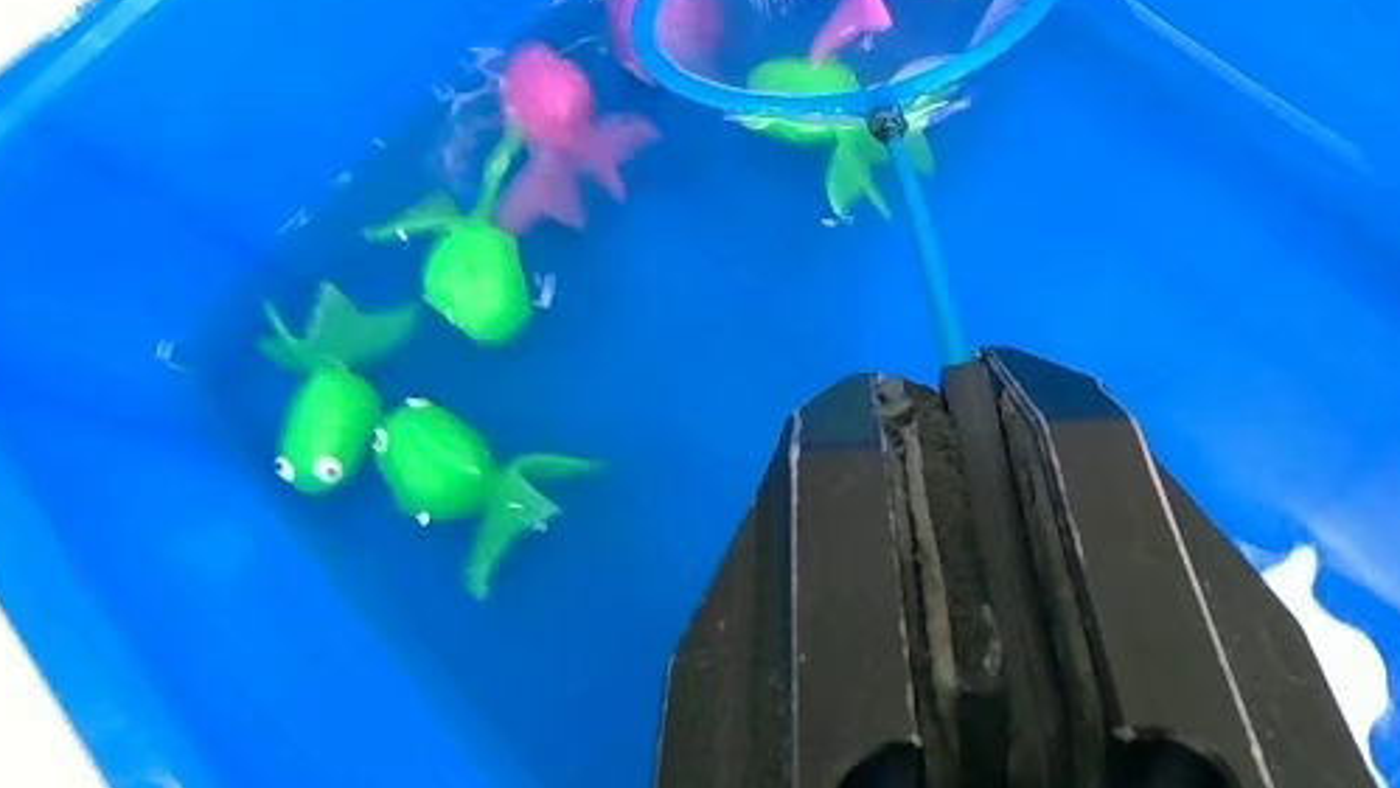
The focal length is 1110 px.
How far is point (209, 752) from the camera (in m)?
0.124
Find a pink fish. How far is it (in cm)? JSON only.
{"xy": [573, 144], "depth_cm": 21.1}
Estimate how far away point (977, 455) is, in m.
0.076
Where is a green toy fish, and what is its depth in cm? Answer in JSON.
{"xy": [475, 284], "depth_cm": 19.8}
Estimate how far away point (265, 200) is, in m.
0.198
